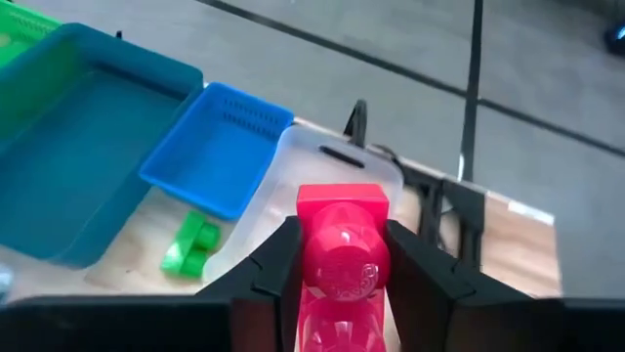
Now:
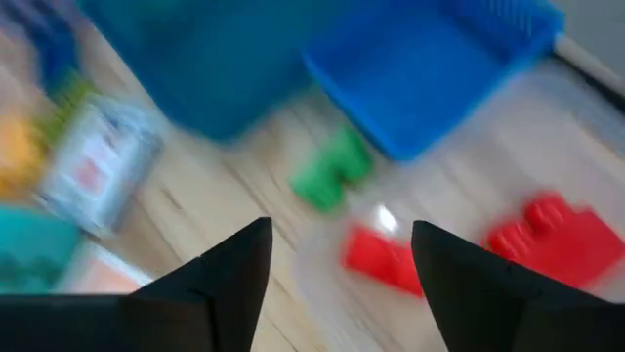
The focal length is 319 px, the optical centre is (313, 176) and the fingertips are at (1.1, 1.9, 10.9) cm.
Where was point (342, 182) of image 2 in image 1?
[203, 251]
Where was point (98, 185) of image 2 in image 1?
out of view
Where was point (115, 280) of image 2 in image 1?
out of view
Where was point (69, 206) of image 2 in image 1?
out of view
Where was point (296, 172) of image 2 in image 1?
[162, 259]
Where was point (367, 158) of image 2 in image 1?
[215, 228]
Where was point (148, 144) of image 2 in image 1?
out of view
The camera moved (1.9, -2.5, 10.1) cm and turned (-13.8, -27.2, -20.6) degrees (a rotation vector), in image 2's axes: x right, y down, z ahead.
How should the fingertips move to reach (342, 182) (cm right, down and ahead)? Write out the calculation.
Match in image 1: (203, 251)
Lens distortion: small
With the camera's turn undone = (203, 251) rotated by (13.8, 27.2, 20.6) degrees = (353, 157)
Parallax in y = 157 - 182 = -25 px
Pixels from centre = 157 - 176 = -19 px
Depth = (focal length * move down - pixels from centre * move ahead) / parallax = (319 * (-2.5) - (-19) * 10.1) / (-25) = (-797.5 - (-191.9)) / (-25) = -605.6 / (-25) = 24.2 cm
Right of the camera = (x - centre x) * depth / focal length = (342 - 313) * 24.2 / 319 = 2.2 cm
Down from the camera = (y - centre y) * depth / focal length = (182 - 176) * 24.2 / 319 = 0.5 cm
From the fingertips = (right, down, depth) - fingertips = (2.2, 0.5, 24.2) - (1.1, 1.9, 10.9) = (1.1, -1.4, 13.3) cm
Between the fingers? no
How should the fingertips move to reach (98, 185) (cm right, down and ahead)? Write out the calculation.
Match in image 1: out of view, so can't triangulate
Depth by eye ~ 26.2 cm
Right of the camera ~ -17.9 cm
Down from the camera ~ 0.7 cm
From the fingertips = (right, down, depth) - fingertips = (-17.9, 0.7, 26.2) - (1.1, 1.9, 10.9) = (-19.0, -1.2, 15.3) cm
Between the fingers? no
